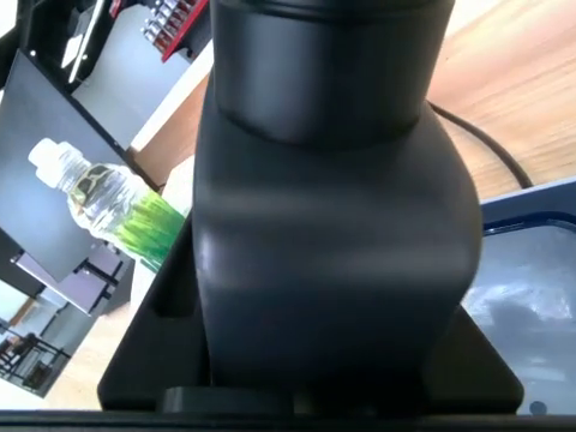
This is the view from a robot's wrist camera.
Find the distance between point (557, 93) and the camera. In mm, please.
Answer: 256 millimetres
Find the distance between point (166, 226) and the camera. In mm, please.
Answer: 366 millimetres
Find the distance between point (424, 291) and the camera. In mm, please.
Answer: 54 millimetres
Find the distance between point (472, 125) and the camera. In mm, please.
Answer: 294 millimetres
